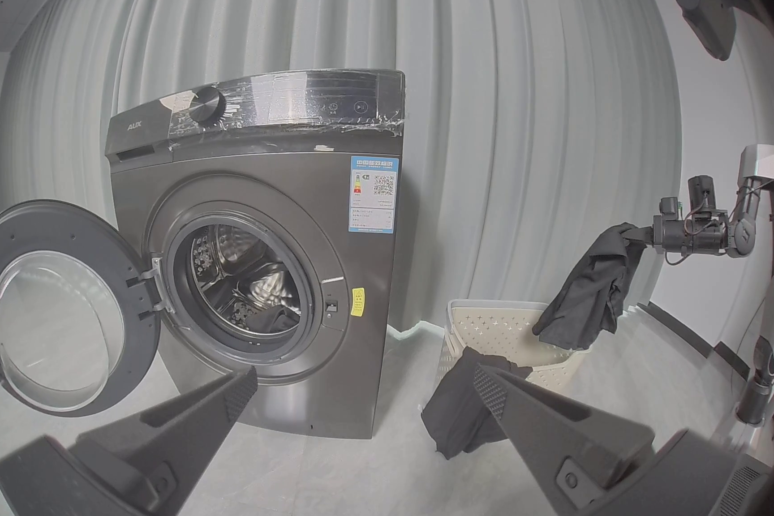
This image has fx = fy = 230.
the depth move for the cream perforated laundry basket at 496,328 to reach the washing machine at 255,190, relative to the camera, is closer
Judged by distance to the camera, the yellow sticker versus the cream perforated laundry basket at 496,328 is closer.
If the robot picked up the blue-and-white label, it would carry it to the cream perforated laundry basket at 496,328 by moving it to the right in the frame.
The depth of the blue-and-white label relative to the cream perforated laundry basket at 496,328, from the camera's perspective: closer.
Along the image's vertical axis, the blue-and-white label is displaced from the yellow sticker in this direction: up.
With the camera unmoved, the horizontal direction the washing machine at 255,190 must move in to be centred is right.
